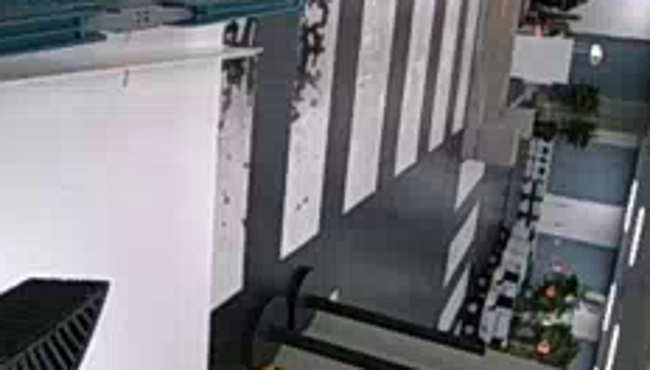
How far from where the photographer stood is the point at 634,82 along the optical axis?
12.799m

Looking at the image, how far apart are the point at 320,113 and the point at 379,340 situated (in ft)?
4.062

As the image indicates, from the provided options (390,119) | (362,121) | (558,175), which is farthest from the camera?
(558,175)

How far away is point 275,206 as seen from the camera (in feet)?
8.391

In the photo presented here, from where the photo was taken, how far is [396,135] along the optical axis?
403.3 cm

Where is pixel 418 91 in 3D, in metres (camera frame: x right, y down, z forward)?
(0.680, -0.687, 4.381)

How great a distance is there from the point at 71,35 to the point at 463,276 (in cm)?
870.9

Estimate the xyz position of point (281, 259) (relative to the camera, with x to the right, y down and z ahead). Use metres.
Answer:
(-0.193, 0.325, 2.731)

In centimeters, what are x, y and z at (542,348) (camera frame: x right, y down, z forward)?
(344.6, 258.9, 987.6)

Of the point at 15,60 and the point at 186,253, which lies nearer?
the point at 15,60

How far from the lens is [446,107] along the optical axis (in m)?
5.400

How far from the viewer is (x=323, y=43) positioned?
2.665 m

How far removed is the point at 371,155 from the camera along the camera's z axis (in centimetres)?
364.0

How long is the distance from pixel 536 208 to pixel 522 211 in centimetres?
32.3

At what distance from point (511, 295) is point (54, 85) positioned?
1004.4cm

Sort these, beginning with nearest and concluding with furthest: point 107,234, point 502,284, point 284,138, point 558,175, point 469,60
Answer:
point 107,234 → point 284,138 → point 469,60 → point 502,284 → point 558,175

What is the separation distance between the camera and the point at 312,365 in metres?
2.762

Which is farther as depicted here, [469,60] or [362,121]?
[469,60]

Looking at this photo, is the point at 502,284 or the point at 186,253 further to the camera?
the point at 502,284

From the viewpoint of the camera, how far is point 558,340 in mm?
9980

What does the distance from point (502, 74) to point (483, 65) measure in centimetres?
95.7

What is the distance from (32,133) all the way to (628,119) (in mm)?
14309

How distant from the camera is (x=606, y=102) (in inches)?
514.86
